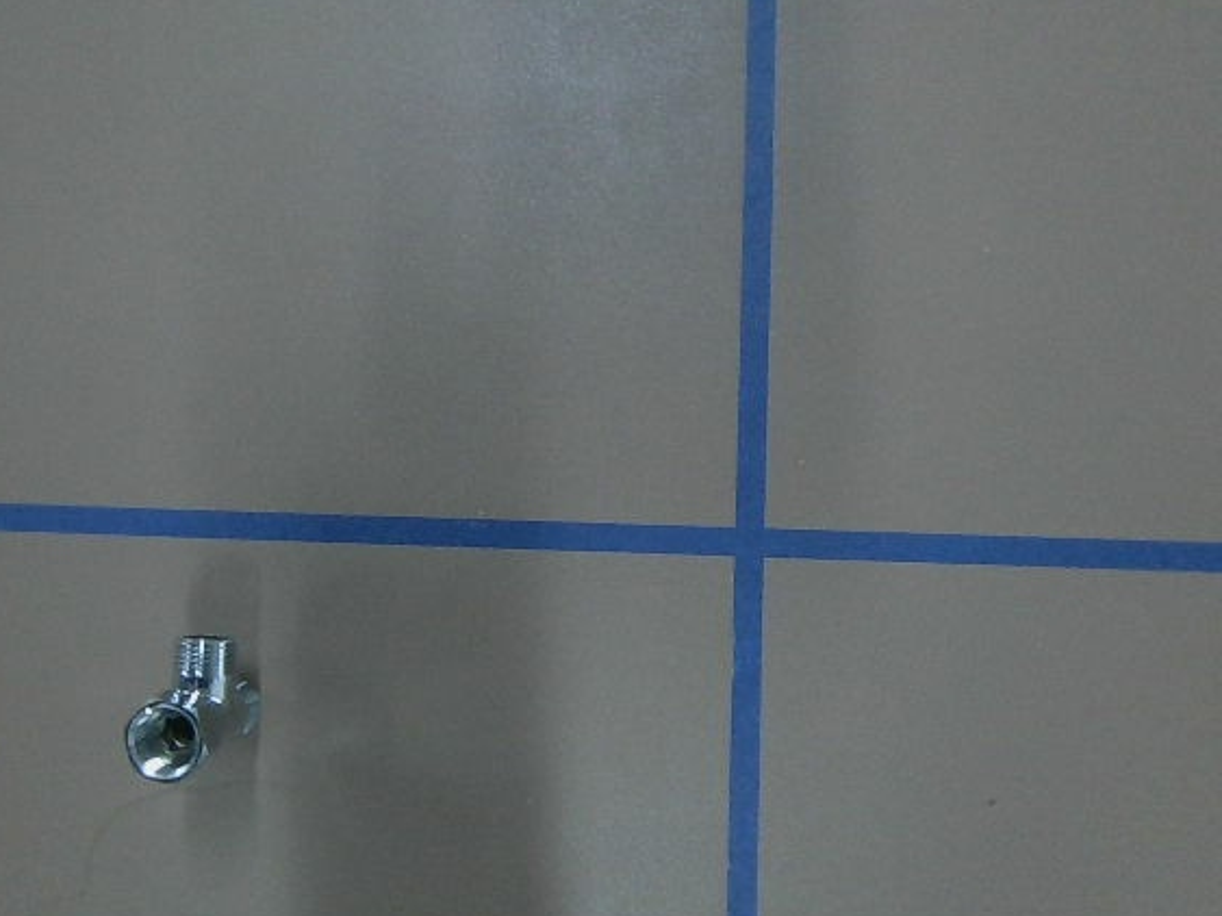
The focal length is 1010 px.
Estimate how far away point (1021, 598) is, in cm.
34.4
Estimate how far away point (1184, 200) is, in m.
0.348
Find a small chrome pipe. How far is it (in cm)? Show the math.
Position in the image: (211, 708)
Edge pixels: (127, 746), (235, 673)
Size in the image = sqrt((235 - 127)^2 + (746 - 673)^2) = 130 px
True size: about 4.1 cm
Depth = focal length * true size / size in the image = 1010 * 4.1 / 130 = 31.9 cm
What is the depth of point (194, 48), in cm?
37.1
